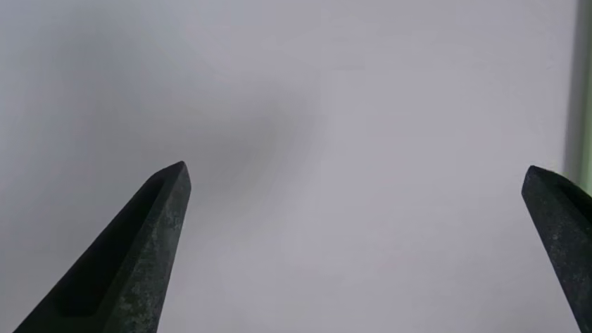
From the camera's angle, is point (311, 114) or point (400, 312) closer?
point (400, 312)

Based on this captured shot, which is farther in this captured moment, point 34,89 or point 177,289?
point 34,89

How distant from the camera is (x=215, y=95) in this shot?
11.60 inches

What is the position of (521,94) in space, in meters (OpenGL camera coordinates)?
(0.143, 0.045, -0.282)

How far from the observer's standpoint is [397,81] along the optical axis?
0.288 meters

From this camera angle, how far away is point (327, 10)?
29.8 centimetres

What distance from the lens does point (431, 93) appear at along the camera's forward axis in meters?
0.286

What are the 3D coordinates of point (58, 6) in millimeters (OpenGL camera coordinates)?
(-155, 104, -310)

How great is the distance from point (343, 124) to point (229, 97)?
7.5cm

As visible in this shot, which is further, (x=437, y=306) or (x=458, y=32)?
(x=458, y=32)

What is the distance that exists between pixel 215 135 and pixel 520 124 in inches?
7.56

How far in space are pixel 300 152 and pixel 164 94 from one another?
0.312ft

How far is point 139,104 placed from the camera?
0.974 ft

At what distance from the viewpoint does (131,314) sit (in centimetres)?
8.3

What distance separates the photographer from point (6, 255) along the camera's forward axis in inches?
11.37

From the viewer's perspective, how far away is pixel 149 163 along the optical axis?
291mm

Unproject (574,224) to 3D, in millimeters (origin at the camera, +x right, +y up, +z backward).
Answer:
(60, -12, -94)

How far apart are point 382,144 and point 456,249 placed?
79 millimetres

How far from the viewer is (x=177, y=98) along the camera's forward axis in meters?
0.296

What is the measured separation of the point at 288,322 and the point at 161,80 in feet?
0.563

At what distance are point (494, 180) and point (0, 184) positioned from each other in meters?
0.311
